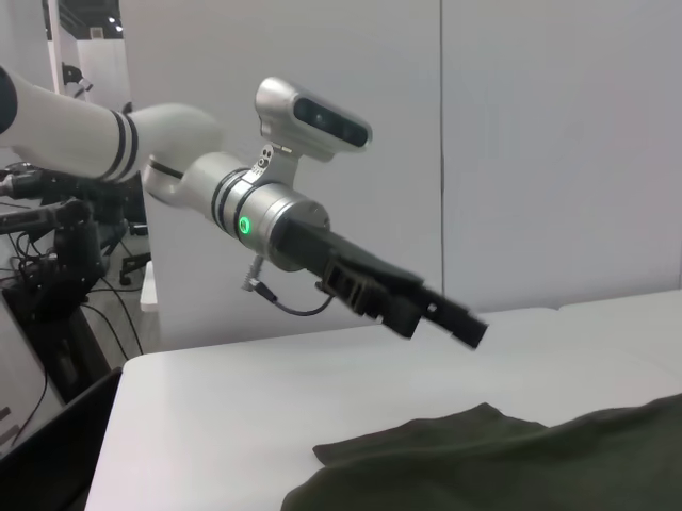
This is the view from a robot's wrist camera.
The distance from the camera to point (619, 285) is 992 mm.
The 3D distance between point (583, 395) and point (619, 285) comes to 393 mm.
Point (583, 395) appears at a camera distance of 654 mm.
The range offset of point (102, 260) beyond point (522, 87) is 641 mm.
From point (102, 260) to point (522, 87) it is 1067 mm.
Depth-wise, point (486, 187) exceeds point (293, 446) by 325 mm.
